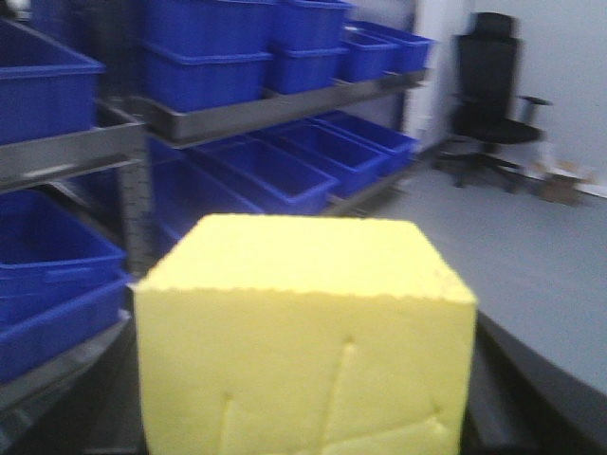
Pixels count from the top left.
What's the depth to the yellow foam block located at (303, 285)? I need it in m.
0.078 m
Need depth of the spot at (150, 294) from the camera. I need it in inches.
3.0 in
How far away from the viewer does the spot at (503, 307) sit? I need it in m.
2.625 m
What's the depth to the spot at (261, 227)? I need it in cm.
10.2 cm
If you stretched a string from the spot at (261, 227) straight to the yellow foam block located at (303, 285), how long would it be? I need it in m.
0.028 m
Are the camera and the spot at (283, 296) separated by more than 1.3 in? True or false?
True
